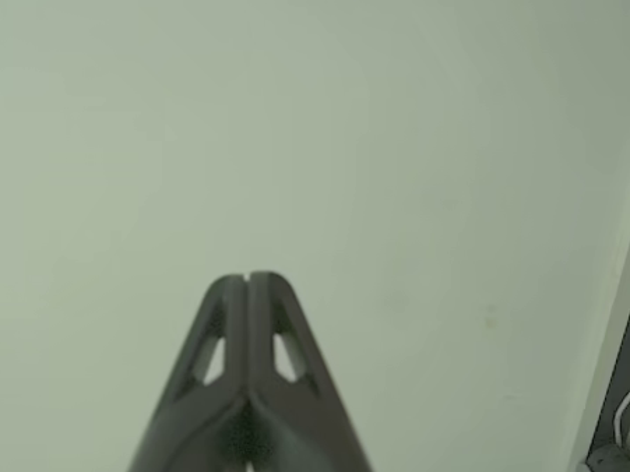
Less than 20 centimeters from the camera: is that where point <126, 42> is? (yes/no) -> No.
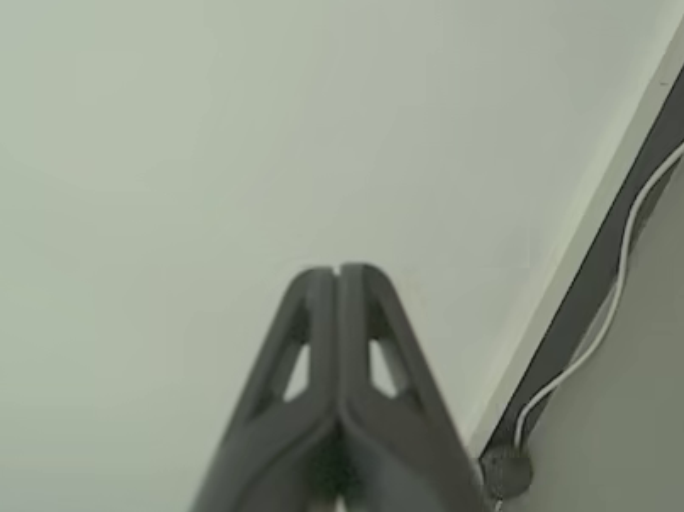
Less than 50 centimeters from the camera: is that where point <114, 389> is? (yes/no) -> No.
